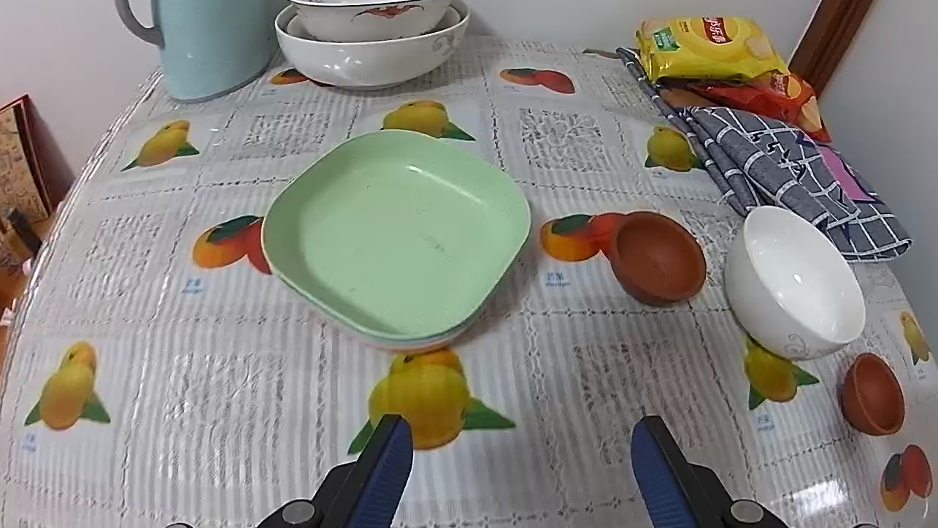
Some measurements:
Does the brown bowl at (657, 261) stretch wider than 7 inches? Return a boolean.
false
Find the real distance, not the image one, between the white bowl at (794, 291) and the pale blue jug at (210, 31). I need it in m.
around 0.576 metres
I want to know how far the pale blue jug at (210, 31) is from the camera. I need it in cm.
around 28.7 centimetres
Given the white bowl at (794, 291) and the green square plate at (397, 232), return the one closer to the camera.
the green square plate
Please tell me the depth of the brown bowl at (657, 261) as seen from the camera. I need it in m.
around 0.310 metres
